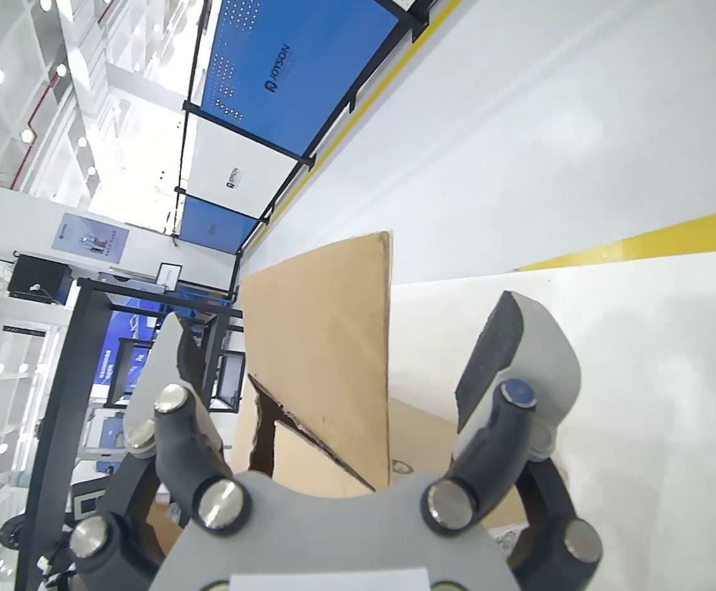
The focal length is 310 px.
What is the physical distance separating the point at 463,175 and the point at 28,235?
4458 millimetres

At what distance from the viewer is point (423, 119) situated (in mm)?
1480

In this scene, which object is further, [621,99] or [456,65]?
[456,65]

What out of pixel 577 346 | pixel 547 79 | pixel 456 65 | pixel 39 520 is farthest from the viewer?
pixel 456 65

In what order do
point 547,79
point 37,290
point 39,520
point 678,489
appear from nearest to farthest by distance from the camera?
point 678,489 < point 39,520 < point 547,79 < point 37,290

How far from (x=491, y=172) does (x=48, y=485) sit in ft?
5.030

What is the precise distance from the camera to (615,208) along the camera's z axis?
740 mm

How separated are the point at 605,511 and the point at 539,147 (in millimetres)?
1050

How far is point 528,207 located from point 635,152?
290 mm

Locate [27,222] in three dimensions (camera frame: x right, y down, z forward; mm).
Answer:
(-3644, -786, 3077)

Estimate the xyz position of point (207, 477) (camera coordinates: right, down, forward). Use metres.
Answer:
(-0.033, 0.040, 0.067)

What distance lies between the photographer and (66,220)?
10.622 feet

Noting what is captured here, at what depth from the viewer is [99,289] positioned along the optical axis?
72.4 centimetres

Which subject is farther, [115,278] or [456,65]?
[115,278]

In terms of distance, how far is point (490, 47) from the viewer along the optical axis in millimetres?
1191

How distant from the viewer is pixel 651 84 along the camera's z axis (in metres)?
0.699

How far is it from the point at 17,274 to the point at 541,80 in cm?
476.8

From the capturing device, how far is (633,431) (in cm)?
19.0

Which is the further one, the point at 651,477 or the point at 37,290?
the point at 37,290

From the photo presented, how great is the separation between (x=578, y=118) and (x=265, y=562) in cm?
117.9

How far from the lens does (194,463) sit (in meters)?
0.069

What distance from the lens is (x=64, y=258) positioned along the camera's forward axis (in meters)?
3.227

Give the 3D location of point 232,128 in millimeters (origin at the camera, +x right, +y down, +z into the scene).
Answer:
(-956, -1245, 2214)
